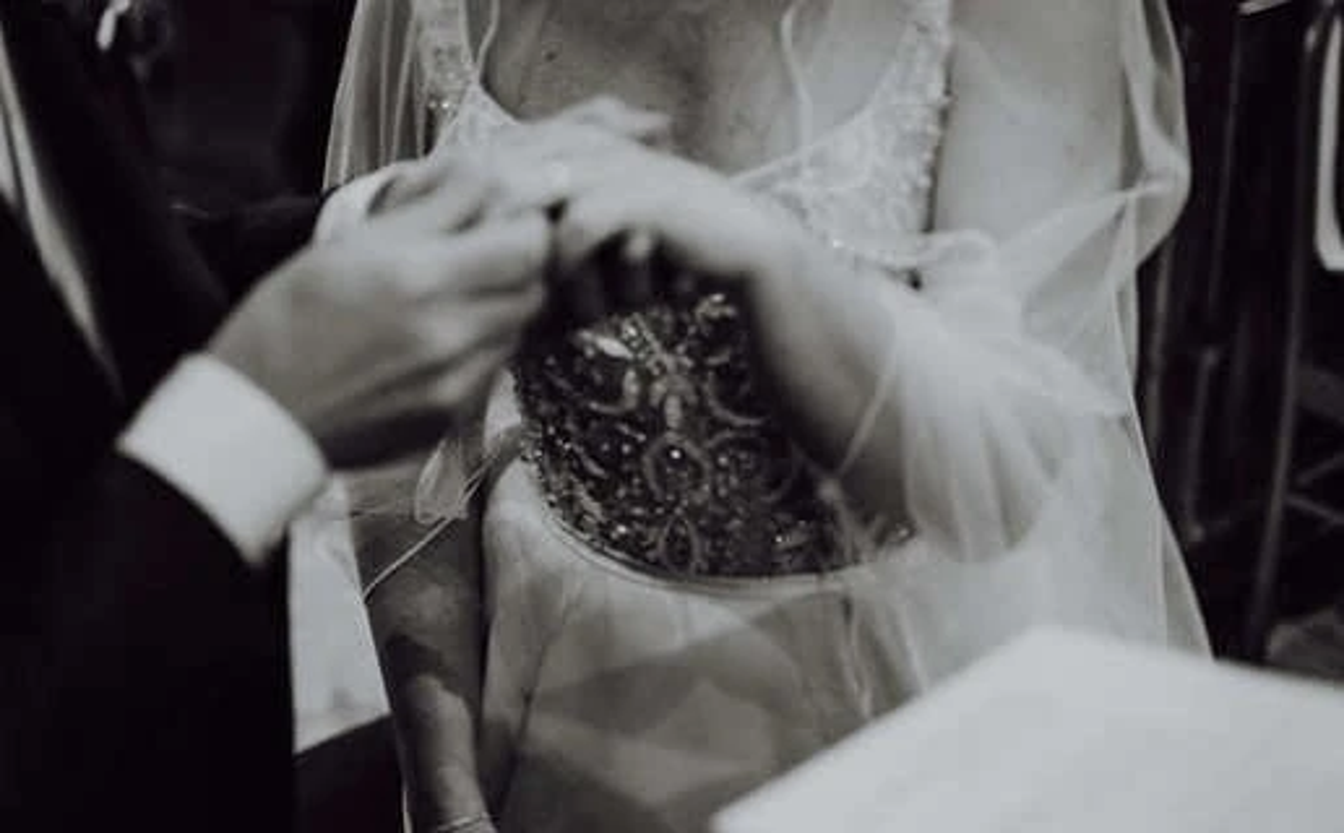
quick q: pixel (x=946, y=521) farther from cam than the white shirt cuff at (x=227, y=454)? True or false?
true
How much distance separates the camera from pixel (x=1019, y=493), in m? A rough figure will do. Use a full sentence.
Along the camera's viewing axis, pixel (x=1019, y=493) is 1.38 metres out.
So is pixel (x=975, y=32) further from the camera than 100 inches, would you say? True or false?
false
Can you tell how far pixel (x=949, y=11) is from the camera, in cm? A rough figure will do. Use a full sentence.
The camera is separated from pixel (x=949, y=11) by 146 centimetres.
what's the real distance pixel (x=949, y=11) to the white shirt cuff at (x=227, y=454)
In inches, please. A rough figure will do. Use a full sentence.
The distance from pixel (x=949, y=11) to the white shirt cuff at (x=227, y=454) is 23 inches.
